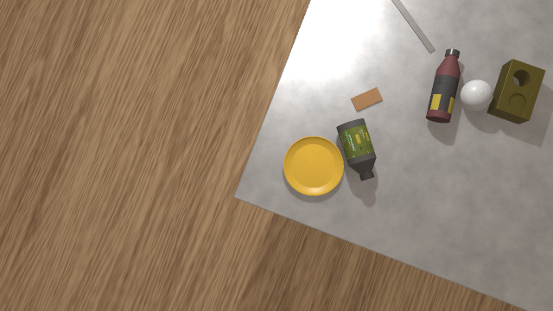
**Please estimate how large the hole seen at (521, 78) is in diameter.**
about 4 cm

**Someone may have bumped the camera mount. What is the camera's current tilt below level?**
about 84 deg

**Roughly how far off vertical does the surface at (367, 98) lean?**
about 90 deg

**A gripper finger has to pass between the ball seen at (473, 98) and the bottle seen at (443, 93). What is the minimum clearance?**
about 1 cm

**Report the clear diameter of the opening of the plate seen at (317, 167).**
about 13 cm

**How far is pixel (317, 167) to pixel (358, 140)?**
about 11 cm

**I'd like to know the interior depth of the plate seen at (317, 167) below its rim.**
about 1 cm

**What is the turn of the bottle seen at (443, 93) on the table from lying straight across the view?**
about 76 deg

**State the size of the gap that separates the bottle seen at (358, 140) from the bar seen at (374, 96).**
about 3 cm

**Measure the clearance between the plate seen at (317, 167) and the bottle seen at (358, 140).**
about 1 cm

